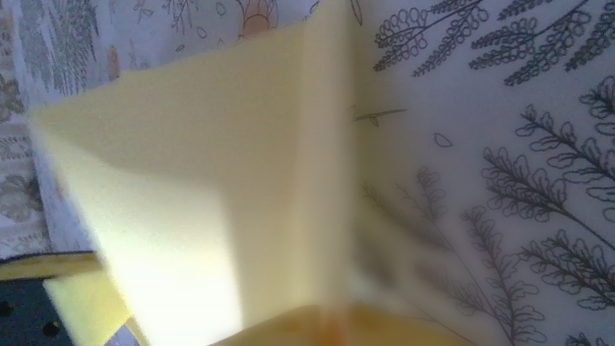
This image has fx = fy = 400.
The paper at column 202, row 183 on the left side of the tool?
yes
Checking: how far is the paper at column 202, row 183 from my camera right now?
122 millimetres
